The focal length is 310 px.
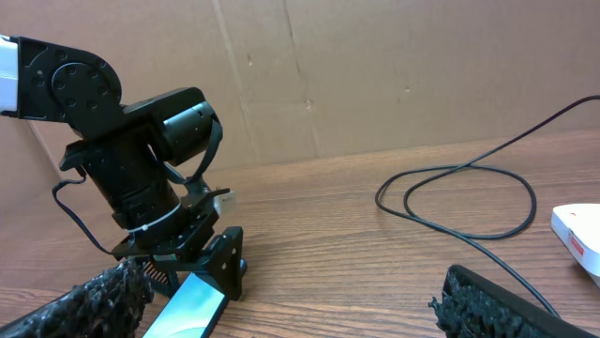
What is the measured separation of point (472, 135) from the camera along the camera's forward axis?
0.556 m

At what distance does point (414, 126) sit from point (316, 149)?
0.662 feet

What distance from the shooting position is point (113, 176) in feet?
0.872

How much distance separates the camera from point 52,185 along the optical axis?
926 mm

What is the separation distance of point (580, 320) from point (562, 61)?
1.368 ft

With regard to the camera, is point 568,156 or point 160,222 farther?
point 568,156

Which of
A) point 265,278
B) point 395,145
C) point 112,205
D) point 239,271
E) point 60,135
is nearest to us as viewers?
point 112,205

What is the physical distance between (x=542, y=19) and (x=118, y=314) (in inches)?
24.55

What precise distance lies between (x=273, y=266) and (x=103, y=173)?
220 millimetres

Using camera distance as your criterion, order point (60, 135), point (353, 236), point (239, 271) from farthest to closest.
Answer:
point (60, 135) > point (353, 236) > point (239, 271)

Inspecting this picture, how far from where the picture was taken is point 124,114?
25.5cm

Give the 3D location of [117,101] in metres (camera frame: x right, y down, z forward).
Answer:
(-0.150, -0.055, 0.251)

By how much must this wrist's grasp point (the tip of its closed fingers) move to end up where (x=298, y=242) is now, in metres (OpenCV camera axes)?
(0.002, 0.068, 0.322)

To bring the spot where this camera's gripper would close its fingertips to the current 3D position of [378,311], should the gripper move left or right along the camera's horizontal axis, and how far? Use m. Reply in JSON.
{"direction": "right", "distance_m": 0.078}

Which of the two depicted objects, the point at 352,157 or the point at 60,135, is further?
the point at 60,135

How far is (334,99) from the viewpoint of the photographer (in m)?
0.598

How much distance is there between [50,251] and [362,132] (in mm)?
643

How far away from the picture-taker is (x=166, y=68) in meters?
0.667

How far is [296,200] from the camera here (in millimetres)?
518

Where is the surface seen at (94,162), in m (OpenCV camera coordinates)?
(-0.174, -0.004, 0.259)

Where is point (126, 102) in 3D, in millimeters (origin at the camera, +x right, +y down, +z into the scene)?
(-417, -157, 736)

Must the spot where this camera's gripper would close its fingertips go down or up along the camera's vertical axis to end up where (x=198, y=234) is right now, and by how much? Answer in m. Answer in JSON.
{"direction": "down", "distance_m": 0.030}

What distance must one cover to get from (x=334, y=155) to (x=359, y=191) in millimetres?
165

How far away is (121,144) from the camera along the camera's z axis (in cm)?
26.3

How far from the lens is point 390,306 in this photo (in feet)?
0.960

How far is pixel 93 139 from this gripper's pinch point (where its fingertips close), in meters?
0.231

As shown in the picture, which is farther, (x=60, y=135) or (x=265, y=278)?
(x=60, y=135)
